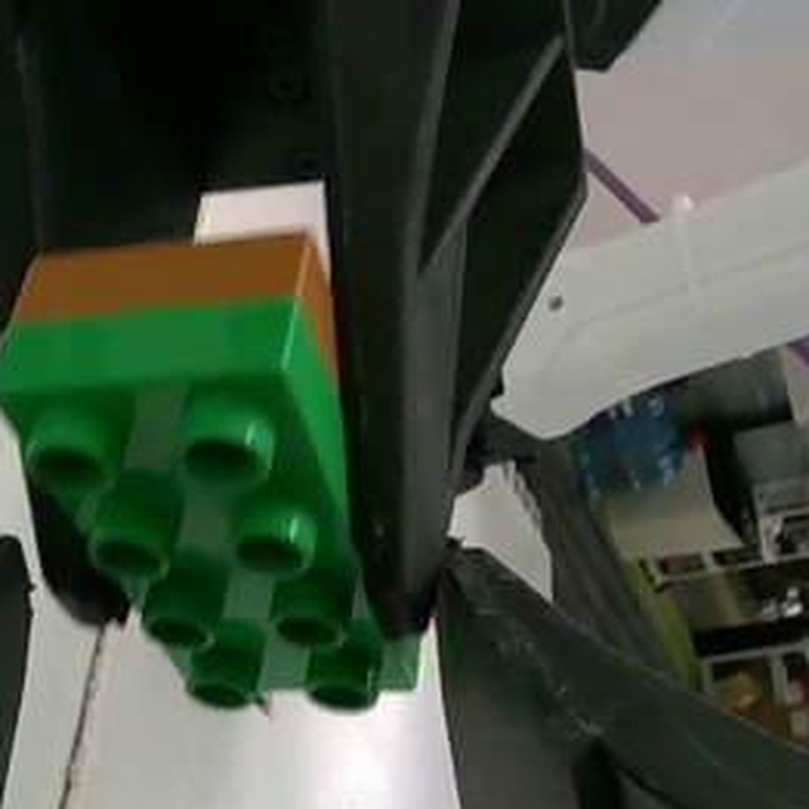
1. What would you say the width of the green brick @ <183, 433> is?
approximately 28 mm
2. the depth at the green brick @ <183, 433>?
approximately 113 mm
